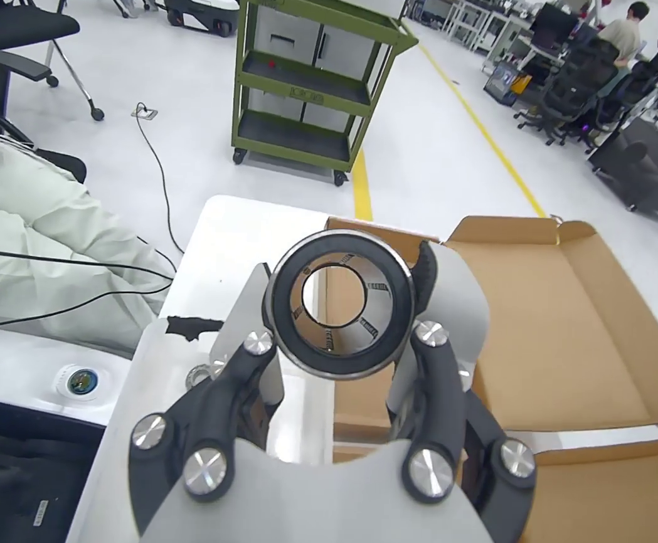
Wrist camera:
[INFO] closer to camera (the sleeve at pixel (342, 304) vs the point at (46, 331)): sleeve at pixel (342, 304)
